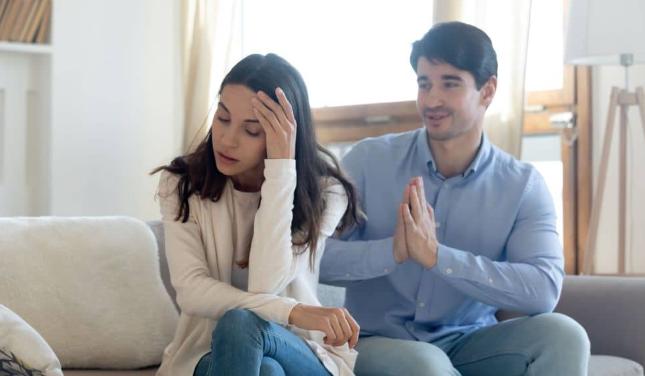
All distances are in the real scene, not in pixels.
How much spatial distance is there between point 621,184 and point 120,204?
2.25 meters

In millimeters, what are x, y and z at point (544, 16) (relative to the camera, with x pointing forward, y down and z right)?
(3299, -665, 856)

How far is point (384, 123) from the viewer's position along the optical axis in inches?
136

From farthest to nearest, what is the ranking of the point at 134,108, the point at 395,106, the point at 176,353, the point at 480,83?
the point at 134,108 → the point at 395,106 → the point at 480,83 → the point at 176,353

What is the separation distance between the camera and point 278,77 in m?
1.71

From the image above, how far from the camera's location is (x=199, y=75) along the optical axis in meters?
3.86

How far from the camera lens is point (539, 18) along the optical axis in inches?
130

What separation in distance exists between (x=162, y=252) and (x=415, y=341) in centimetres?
70

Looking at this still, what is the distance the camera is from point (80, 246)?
74.3 inches

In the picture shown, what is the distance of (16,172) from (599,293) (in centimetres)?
264

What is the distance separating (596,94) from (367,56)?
1026 millimetres

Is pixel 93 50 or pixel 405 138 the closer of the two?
pixel 405 138

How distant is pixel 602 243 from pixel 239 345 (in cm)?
212

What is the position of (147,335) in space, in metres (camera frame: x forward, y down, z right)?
(1.87, 0.32, -0.38)

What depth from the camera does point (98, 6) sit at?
3898 mm

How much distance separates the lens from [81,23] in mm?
3823

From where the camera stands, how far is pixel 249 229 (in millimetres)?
1786

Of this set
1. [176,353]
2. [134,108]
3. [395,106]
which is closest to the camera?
[176,353]

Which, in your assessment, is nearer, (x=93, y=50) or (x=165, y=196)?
(x=165, y=196)

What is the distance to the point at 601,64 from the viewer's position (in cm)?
279

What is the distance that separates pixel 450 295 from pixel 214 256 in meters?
0.54

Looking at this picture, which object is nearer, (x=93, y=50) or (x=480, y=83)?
(x=480, y=83)

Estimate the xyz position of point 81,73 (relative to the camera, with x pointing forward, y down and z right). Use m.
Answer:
(3.83, -0.51, -1.08)
